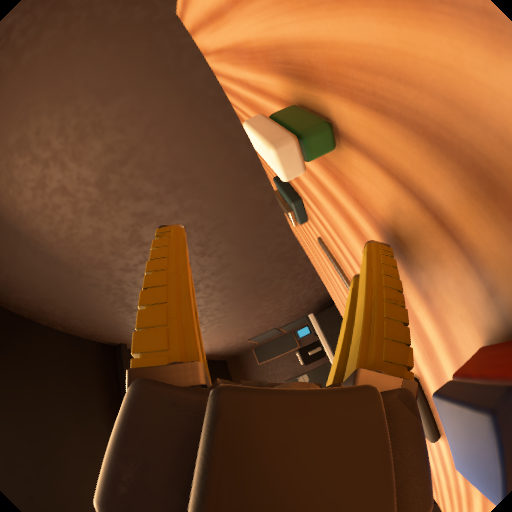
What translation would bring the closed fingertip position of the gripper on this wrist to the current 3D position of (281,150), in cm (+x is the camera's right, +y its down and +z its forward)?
(0.2, -6.4, -3.3)

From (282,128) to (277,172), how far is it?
31 millimetres

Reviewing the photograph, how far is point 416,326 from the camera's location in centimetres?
13.4

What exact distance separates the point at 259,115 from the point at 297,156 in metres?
0.057

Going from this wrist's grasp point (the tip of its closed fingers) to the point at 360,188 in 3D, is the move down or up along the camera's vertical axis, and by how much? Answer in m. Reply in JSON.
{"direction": "up", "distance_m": 0.050}

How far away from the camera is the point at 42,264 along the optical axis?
813mm

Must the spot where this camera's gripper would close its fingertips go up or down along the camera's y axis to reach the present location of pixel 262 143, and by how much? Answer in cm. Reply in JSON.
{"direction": "up", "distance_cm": 7.3}

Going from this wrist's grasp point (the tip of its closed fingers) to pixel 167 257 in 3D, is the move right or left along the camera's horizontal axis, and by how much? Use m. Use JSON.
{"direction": "left", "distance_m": 0.059}

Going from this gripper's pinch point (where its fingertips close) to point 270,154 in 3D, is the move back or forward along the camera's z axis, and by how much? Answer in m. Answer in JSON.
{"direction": "back", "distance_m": 0.028}

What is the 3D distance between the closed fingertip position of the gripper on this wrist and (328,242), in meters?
0.220

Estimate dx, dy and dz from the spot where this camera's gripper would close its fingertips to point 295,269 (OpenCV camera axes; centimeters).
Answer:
(35.1, 12.4, 175.8)

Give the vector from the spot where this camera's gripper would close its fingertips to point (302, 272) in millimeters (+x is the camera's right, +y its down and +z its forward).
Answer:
(441, 160, 1860)

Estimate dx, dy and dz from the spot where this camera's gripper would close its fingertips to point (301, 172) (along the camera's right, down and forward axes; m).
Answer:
(0.017, -0.057, -0.014)

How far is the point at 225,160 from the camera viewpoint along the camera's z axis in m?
0.866

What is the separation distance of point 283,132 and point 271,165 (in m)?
0.028

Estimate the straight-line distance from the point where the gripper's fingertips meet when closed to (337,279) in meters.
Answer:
0.327

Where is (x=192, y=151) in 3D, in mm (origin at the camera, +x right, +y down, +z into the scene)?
(-267, -439, 776)

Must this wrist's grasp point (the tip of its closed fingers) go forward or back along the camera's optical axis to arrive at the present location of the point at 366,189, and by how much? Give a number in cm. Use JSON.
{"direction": "back", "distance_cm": 2.0}

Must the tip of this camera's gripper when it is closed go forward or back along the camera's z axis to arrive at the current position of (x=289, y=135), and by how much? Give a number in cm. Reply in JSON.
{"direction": "back", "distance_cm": 3.5}

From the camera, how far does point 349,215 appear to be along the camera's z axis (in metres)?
0.184
